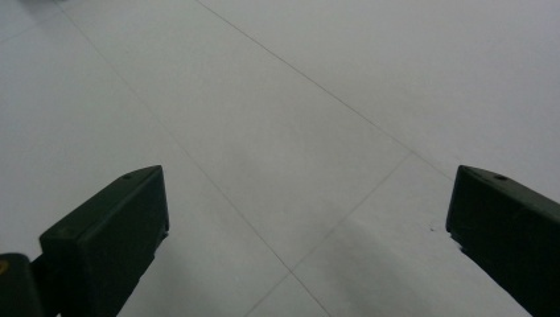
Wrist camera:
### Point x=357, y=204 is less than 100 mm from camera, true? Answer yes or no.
No.

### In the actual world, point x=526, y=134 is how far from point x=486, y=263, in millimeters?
About 121 mm.

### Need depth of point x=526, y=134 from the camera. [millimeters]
About 159 mm.

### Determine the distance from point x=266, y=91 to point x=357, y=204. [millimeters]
About 94 mm.

